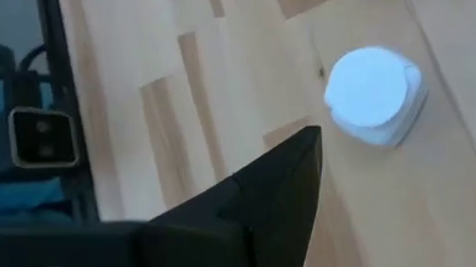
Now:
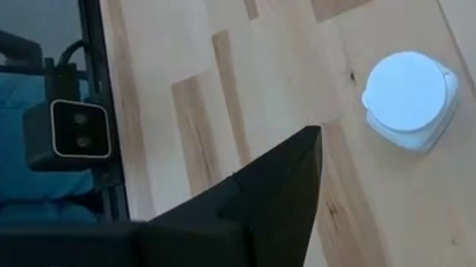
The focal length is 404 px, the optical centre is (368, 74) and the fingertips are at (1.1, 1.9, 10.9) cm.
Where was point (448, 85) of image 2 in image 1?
[409, 78]
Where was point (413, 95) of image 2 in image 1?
[375, 90]
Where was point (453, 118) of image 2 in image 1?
[421, 111]
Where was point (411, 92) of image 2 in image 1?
[374, 87]
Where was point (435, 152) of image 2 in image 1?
[405, 146]
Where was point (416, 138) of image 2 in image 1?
[383, 133]
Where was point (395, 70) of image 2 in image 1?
[357, 65]
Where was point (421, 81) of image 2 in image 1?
[383, 76]
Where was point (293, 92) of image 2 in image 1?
[263, 91]
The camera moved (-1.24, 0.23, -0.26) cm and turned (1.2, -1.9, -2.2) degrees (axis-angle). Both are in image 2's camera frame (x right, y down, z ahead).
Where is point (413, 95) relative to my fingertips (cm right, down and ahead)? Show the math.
Match in image 1: (375, 90)
Lens distortion: small
Without the rotation = (375, 90) rotated by (-1.2, 1.9, 2.2) degrees = (388, 99)
Parallax in x = 388 - 413 = -25 px
Pixels from centre = 388 - 368 = 20 px
Depth = (focal length * move right - pixels from centre * move ahead) / parallax = (404 * (-1.24) - 20 * (-0.26)) / (-25) = (-500.96 - (-5.2)) / (-25) = -495.76 / (-25) = 19.8 cm
Right of the camera = (x - centre x) * depth / focal length = (413 - 368) * 19.8 / 404 = 2.2 cm
Down from the camera = (y - centre y) * depth / focal length = (95 - 74) * 19.8 / 404 = 1.0 cm
From the fingertips = (right, down, depth) - fingertips = (2.2, 1.0, 19.8) - (1.1, 1.9, 10.9) = (1.1, -0.9, 8.9) cm
Between the fingers? no
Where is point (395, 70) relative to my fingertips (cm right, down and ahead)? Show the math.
Match in image 1: (357, 65)
Lens distortion: small
Without the rotation = (357, 65) rotated by (-1.2, 1.9, 2.2) degrees = (371, 73)
Parallax in x = 371 - 395 = -24 px
Pixels from centre = 371 - 368 = 3 px
Depth = (focal length * move right - pixels from centre * move ahead) / parallax = (404 * (-1.24) - 3 * (-0.26)) / (-24) = (-500.96 - (-0.78)) / (-24) = -500.18 / (-24) = 20.8 cm
Right of the camera = (x - centre x) * depth / focal length = (395 - 368) * 20.8 / 404 = 1.4 cm
Down from the camera = (y - centre y) * depth / focal length = (70 - 74) * 20.8 / 404 = -0.2 cm
From the fingertips = (right, down, depth) - fingertips = (1.4, -0.2, 20.8) - (1.1, 1.9, 10.9) = (0.3, -2.1, 9.9) cm
Between the fingers? no
